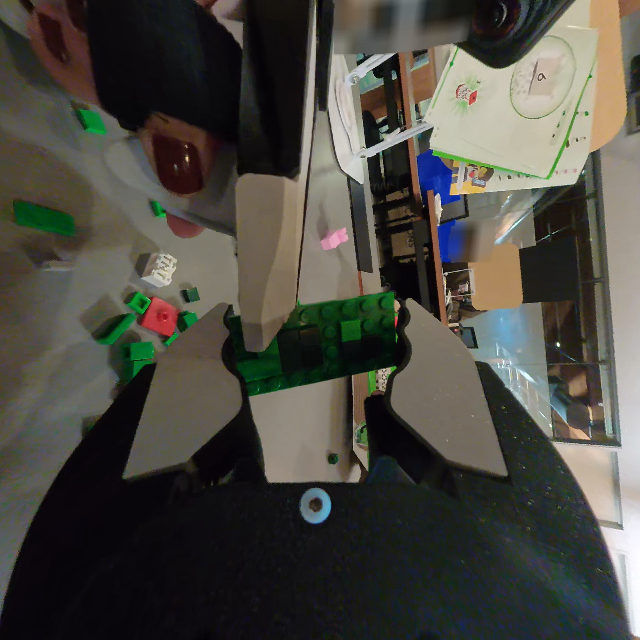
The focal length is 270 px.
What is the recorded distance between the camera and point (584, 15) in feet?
1.150

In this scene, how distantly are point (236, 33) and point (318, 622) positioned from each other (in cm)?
13.2

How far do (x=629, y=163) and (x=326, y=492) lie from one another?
4.408m

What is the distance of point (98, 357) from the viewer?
0.380 feet

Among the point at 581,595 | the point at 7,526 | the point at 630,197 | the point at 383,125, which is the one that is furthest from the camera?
the point at 630,197

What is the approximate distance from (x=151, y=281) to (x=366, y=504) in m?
0.140

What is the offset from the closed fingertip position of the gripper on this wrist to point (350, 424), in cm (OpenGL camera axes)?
(4.3, -15.6, -23.2)

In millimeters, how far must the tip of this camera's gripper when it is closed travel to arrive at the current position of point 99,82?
107

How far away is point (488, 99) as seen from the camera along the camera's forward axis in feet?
1.135

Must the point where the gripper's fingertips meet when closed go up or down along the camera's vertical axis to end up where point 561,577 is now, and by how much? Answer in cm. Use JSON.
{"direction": "down", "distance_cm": 5.2}

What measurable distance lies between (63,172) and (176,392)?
0.359 feet

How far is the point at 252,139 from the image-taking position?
0.204 ft

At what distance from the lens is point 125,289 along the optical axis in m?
0.129

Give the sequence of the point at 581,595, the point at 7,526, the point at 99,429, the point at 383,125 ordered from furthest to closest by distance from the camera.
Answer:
1. the point at 383,125
2. the point at 7,526
3. the point at 99,429
4. the point at 581,595

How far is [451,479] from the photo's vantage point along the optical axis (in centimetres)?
5.9

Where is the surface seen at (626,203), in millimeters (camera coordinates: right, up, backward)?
(3135, 1194, -2744)

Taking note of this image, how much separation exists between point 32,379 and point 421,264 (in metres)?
1.700

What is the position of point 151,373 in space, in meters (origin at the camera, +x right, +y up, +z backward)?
(-0.052, -0.017, -0.083)

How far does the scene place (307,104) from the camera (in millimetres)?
66

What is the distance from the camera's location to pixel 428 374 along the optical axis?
0.083 m

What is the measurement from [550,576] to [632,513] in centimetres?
494.7

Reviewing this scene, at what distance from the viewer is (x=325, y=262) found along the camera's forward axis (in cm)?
34.9

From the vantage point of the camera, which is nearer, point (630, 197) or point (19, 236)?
point (19, 236)

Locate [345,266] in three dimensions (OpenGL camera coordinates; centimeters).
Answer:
(4.0, 8.3, -42.0)

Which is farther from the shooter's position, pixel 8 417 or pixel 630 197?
pixel 630 197

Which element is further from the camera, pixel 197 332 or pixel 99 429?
pixel 197 332

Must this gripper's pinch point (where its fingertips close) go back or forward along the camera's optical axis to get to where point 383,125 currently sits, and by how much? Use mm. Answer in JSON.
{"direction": "forward", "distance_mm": 2002}
